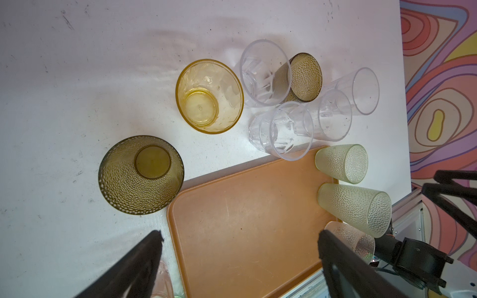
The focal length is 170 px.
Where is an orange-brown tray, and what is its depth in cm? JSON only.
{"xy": [247, 221], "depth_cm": 32.3}
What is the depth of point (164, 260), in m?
0.271
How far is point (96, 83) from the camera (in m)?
0.227
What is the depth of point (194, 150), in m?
0.282
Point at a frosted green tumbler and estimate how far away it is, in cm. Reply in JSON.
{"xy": [341, 160], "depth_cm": 31.7}
